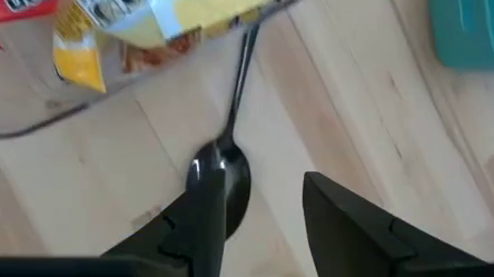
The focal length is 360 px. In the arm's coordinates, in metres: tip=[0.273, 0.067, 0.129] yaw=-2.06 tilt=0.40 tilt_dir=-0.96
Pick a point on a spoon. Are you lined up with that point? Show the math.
Spoon: pixel (218, 156)
Spot straight below the gripper: (209, 150)
Gap right in the picture ≈ 0.005 m
Gap up in the picture ≈ -0.004 m
Picture right, in the arm's axes = (cos(yaw), sin(yaw)) = (cos(-2.06), sin(-2.06)) = (-0.470, -0.883)
Picture up, in the arm's axes = (-sin(yaw), cos(yaw)) = (0.883, -0.470)
Move = gap right × picture right + gap up × picture up = 0.005 × (-0.470, -0.883) + (-0.004) × (0.883, -0.470) = (-0.006, -0.003) m
New position = tip + move = (0.273, 0.067) + (-0.006, -0.003) = (0.267, 0.064) m
Length of the move = √((-0.006)² + (-0.003)²) = 0.007 m
Lined up (within 0.02 m)? 0.007 < 0.02, so yes
